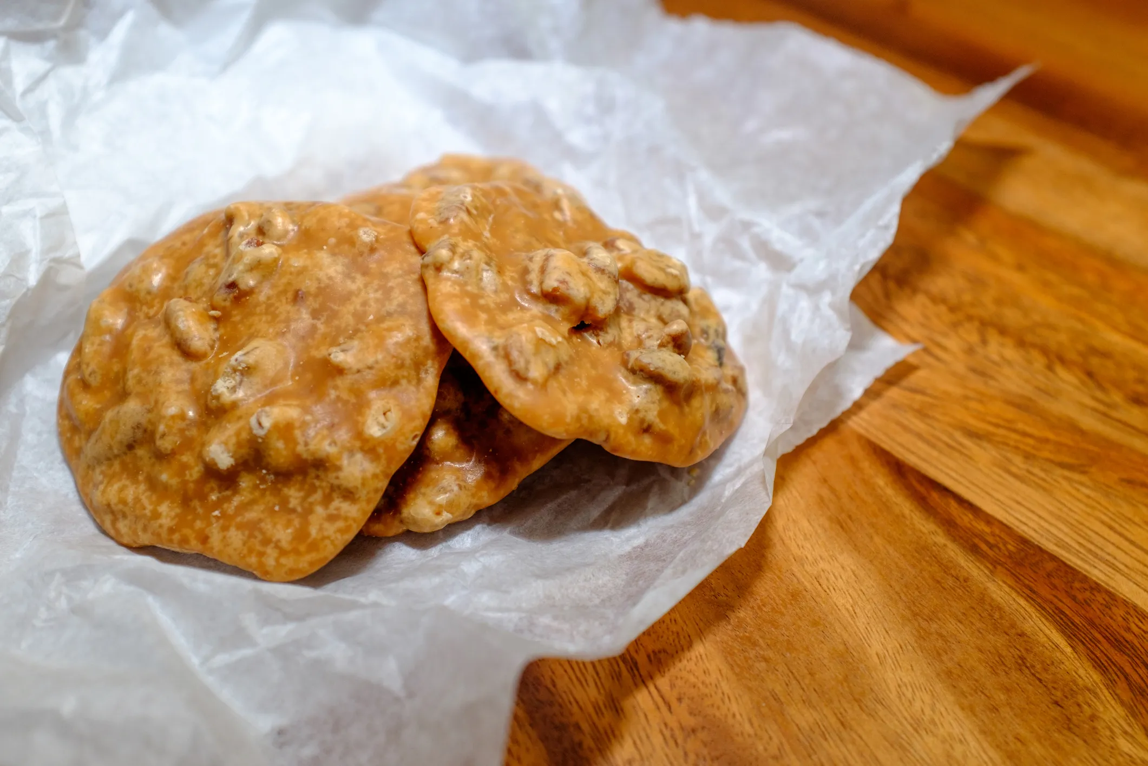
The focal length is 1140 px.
The real width of the caramel-colored candy at pixel <251, 385> is roughly 70 mm.
